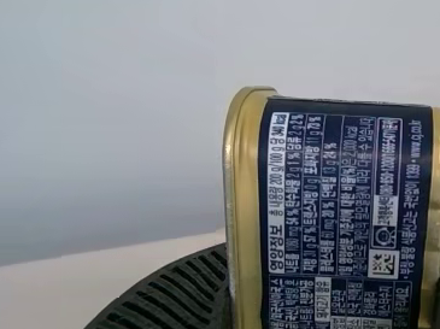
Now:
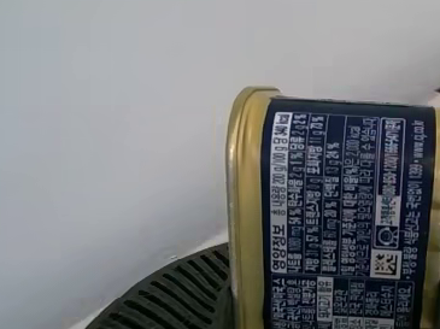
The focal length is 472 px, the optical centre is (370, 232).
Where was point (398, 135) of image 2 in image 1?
moved
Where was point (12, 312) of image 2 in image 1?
[39, 219]
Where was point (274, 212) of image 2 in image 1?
moved
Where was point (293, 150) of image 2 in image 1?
moved
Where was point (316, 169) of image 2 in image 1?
moved
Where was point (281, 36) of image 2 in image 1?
out of view
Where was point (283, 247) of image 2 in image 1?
moved
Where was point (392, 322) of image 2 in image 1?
moved
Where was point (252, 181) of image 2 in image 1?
moved
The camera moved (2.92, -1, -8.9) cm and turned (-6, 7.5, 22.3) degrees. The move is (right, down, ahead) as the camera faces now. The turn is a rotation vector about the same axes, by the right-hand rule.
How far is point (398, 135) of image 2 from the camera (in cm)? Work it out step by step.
Same point in image 1: it moved, so can't triangulate
Depth ≈ 10.0 cm
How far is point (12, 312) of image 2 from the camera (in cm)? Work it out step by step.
Same point in image 1: (39, 219)
Lens distortion: too large to triangulate
Depth ≈ 40.2 cm
